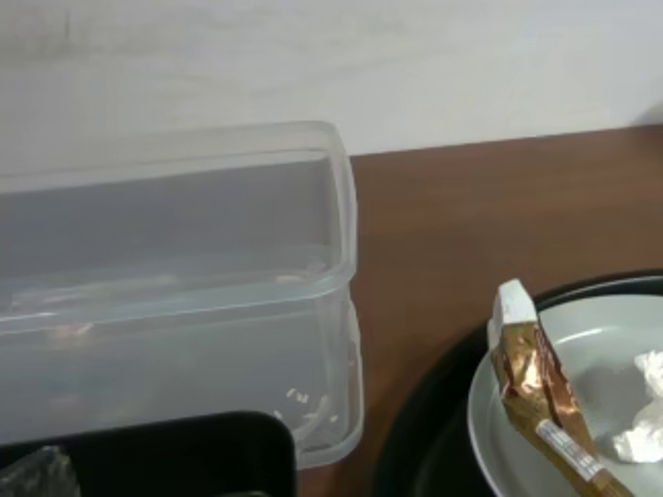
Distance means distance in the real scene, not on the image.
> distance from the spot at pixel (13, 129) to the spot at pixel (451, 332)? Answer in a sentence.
They're about 43.9 centimetres apart.
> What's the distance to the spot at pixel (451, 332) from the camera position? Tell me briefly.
Close to 39.8 centimetres.
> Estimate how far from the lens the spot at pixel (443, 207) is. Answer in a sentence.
That's 53.5 centimetres.
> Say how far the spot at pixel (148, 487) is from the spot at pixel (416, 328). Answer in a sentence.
That's roughly 17.7 centimetres.
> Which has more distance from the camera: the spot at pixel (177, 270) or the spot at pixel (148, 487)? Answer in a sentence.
The spot at pixel (177, 270) is more distant.
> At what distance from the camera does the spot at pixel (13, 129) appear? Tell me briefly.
61.4 centimetres.
